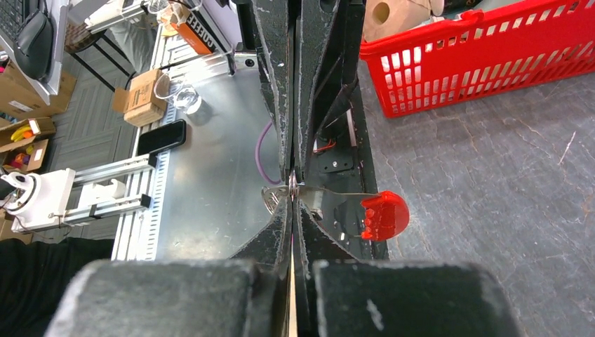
How far back from the lens is the surface at (507, 139) in inches? around 20.9 in
I'm wondering how far the surface at (189, 199) is from the surface at (482, 204). (Unit: inches) around 23.2 in
Between the surface at (189, 199) and the surface at (543, 200), which is at greater depth? the surface at (189, 199)
How far is the surface at (198, 109) to the surface at (49, 48) in inches? around 14.5 in
The surface at (30, 160) is how far from the camera in inches? around 87.4 in
Distance of the surface at (198, 109) from the lens in inches? around 31.7 in
Depth to the surface at (49, 48), please. (Unit: inches) around 18.0 in
